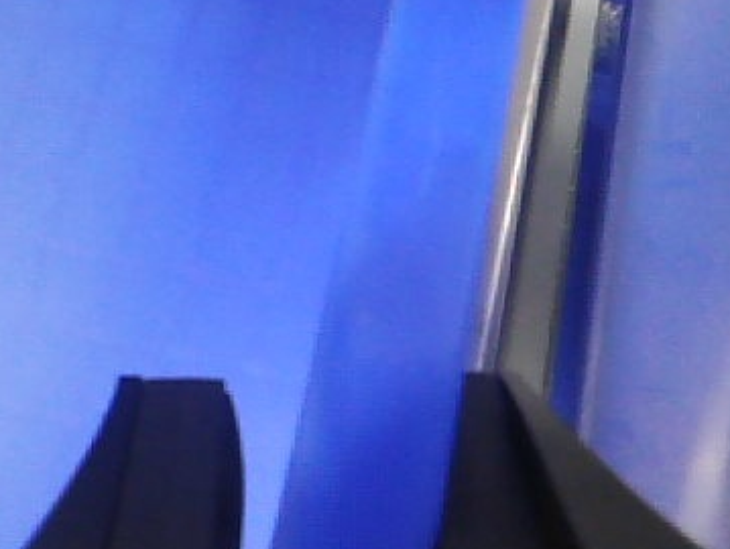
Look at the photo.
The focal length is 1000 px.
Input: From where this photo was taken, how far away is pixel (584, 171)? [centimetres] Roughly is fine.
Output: That's 27 cm.
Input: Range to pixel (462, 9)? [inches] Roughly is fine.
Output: Looks like 5 in.
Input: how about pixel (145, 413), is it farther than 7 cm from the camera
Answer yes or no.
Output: Yes.
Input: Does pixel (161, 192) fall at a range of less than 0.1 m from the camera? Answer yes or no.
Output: No.
